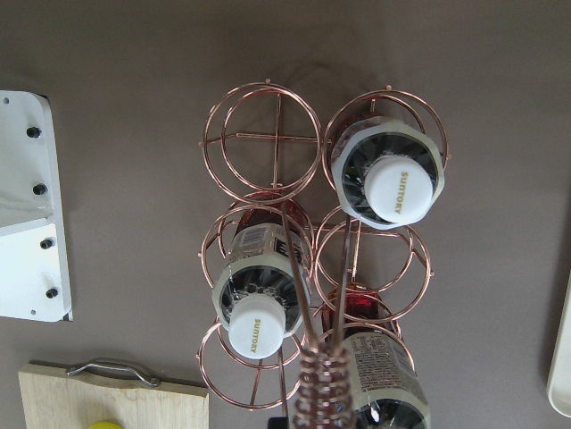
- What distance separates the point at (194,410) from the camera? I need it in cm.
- Close to 49.6 cm.
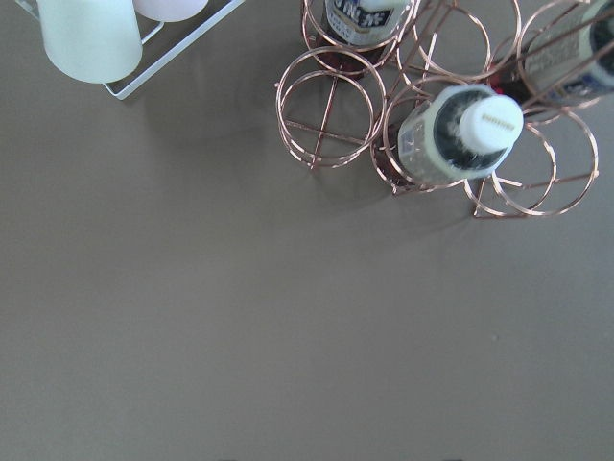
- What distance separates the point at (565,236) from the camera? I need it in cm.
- Close to 47.5 cm.
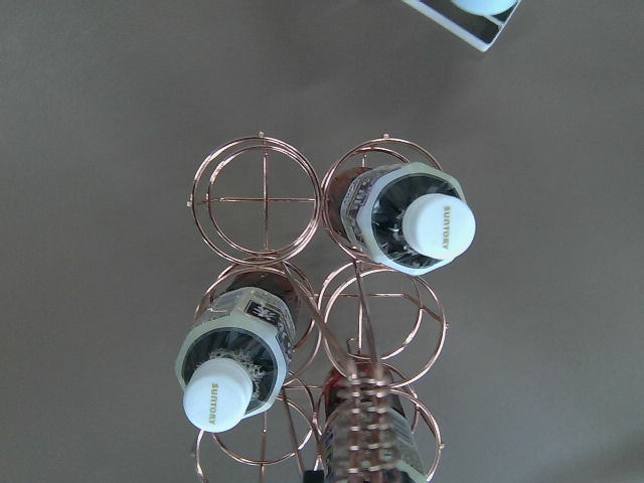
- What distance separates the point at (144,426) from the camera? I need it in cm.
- Close to 45.8 cm.
